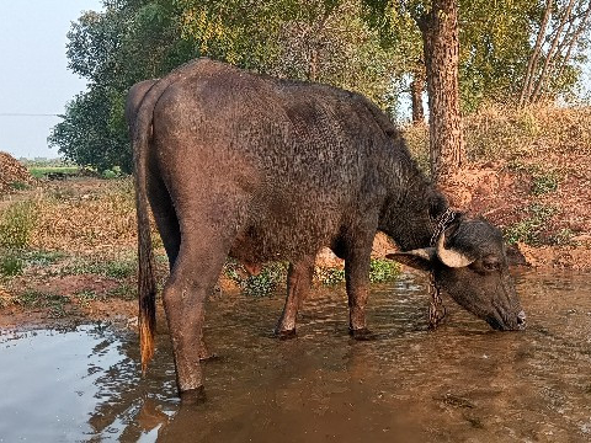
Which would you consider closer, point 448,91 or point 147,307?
point 147,307

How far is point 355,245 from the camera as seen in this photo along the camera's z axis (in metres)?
6.22

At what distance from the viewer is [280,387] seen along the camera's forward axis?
512 cm

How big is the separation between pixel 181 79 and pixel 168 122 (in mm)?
363

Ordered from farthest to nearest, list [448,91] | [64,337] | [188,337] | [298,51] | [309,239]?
[298,51] > [448,91] > [64,337] > [309,239] > [188,337]

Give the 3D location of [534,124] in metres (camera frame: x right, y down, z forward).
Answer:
(5.64, -2.28, 16.01)

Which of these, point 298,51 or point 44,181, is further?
point 44,181

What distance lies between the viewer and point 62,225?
1294 cm

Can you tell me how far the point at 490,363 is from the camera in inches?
218

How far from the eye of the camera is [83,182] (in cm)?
2940

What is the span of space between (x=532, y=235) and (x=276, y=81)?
721 cm

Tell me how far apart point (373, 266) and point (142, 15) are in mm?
17581

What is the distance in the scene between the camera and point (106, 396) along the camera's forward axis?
5.03 meters

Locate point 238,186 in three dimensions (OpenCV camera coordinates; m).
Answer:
(-0.41, -0.25, 5.02)

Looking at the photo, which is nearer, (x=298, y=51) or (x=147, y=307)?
(x=147, y=307)

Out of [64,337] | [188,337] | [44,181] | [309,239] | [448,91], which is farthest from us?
[44,181]

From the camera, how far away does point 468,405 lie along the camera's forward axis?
4.60 m

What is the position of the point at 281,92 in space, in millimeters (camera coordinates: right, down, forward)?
(-109, -1021, 5550)

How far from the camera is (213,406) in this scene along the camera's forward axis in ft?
15.5

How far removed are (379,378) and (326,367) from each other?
1.70ft

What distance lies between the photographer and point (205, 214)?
4.84 metres

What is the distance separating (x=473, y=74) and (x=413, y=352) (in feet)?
70.0

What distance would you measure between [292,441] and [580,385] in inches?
86.2
